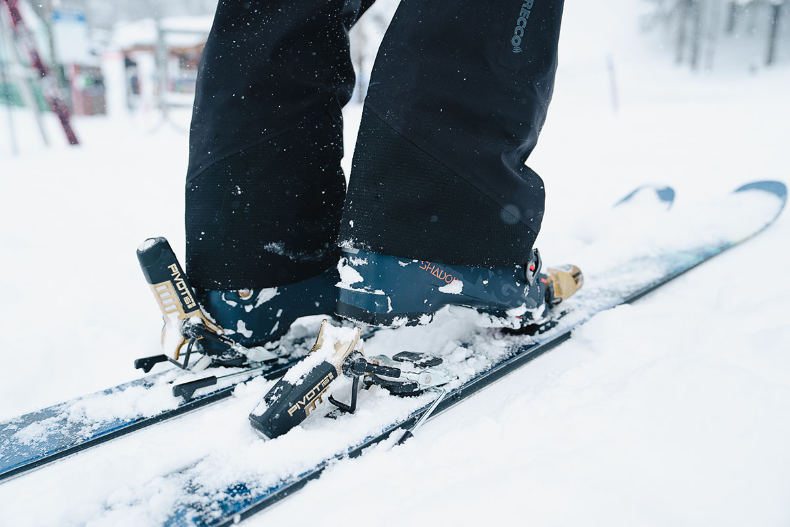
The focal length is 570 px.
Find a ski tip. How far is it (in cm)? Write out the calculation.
Position in the image: (658, 191)
Edges: (615, 204), (674, 194)
Apparent size = sqrt((674 - 615)^2 + (204 - 194)^2) = 60 px
Actual size: about 12.0 cm
Distance = focal length * actual size / apparent size = 570 * 12.0 / 60 = 114.0 cm
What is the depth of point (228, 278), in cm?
59.5
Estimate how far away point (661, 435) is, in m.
0.442
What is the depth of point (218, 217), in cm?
58.9
